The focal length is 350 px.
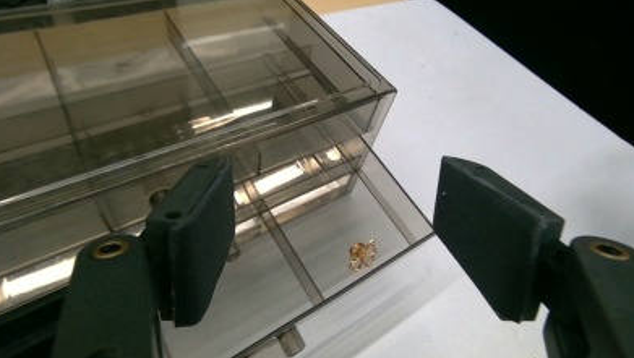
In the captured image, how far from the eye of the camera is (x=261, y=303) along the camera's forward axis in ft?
0.699

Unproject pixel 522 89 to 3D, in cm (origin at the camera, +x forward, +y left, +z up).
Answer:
(40.2, -23.4, 10.1)

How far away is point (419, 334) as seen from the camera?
219 millimetres

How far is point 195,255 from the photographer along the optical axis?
75 millimetres

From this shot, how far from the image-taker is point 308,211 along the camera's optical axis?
0.253 meters

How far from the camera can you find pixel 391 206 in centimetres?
21.8

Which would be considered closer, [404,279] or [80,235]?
[80,235]

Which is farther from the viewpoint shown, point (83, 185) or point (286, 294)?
point (286, 294)

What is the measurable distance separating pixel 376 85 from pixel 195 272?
147 mm

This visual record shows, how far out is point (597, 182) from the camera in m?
0.333

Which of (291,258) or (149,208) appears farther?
(291,258)

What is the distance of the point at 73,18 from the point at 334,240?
0.208 meters

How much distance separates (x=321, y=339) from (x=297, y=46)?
188mm

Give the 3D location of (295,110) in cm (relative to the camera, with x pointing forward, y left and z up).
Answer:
(16.8, 1.0, 3.3)

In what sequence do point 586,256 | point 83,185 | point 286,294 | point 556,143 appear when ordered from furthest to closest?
point 556,143 → point 286,294 → point 83,185 → point 586,256

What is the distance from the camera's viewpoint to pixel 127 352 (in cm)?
4.8

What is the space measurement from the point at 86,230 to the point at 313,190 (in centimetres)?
12.3

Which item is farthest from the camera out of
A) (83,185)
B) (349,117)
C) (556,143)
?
(556,143)

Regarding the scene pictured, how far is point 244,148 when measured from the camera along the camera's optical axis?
15.7cm

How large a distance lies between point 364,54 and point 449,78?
0.098 m

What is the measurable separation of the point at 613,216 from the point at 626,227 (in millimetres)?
12

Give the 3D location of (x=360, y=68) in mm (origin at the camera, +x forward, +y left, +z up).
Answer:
(199, -25, 62)

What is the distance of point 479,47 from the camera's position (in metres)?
0.439
